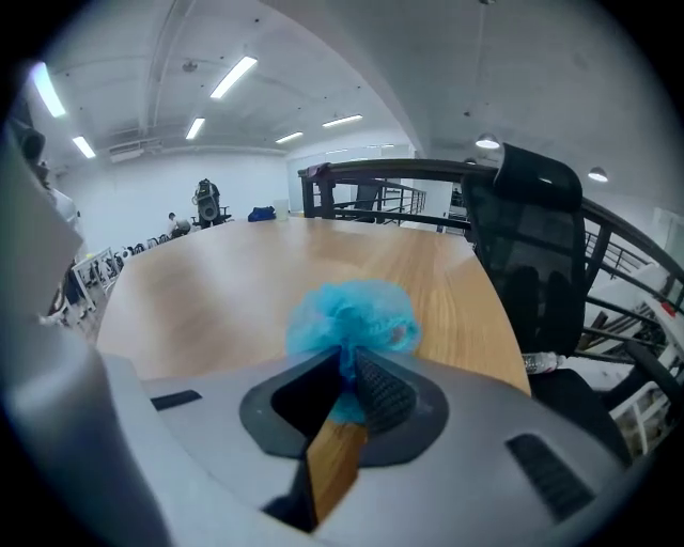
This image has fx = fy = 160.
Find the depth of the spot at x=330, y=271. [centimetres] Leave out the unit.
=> 27.8
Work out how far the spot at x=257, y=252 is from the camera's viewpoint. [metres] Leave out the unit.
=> 0.369
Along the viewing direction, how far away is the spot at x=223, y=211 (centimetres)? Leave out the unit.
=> 434.4
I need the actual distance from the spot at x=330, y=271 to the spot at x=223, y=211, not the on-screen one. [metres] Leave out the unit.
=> 5.969
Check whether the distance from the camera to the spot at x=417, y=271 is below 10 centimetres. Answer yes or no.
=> No
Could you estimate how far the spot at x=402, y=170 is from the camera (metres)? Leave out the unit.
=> 0.582
